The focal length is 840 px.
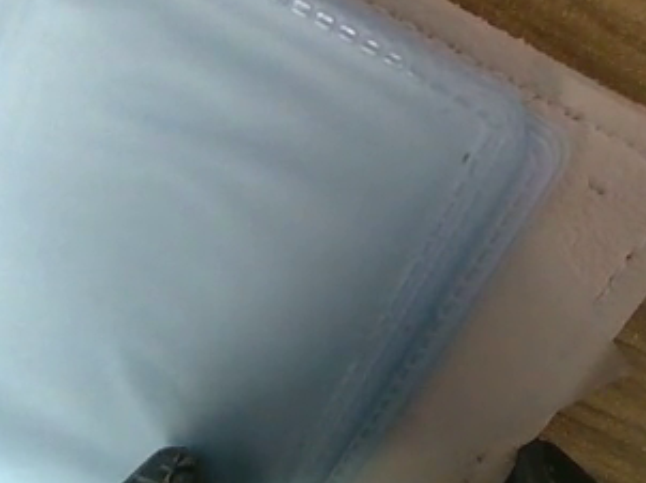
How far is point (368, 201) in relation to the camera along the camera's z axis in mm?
78

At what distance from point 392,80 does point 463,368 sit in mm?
30

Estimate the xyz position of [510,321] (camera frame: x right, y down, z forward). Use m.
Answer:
(0.018, 0.008, 0.081)

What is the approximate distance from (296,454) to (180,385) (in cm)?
1.4

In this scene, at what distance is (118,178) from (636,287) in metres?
0.051

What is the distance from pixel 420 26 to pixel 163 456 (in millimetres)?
52

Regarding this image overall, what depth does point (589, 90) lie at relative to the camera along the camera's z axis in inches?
2.94

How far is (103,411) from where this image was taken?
0.091 m

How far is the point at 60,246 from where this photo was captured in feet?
0.280

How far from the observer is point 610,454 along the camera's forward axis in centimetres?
9.6

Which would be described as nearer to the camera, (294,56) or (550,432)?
(294,56)

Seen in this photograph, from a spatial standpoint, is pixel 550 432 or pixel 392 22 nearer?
pixel 392 22

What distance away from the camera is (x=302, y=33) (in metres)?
0.073

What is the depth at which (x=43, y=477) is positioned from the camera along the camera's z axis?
0.096 meters

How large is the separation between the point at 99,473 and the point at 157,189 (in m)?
0.035

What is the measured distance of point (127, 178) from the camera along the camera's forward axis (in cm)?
8.1

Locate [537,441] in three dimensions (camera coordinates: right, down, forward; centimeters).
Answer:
(2.3, 2.2, 9.0)

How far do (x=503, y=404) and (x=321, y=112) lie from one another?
35 mm

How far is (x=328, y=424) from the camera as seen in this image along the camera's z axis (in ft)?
0.286

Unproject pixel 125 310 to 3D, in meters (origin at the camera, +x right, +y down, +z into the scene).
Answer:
(-0.020, 0.007, 0.087)
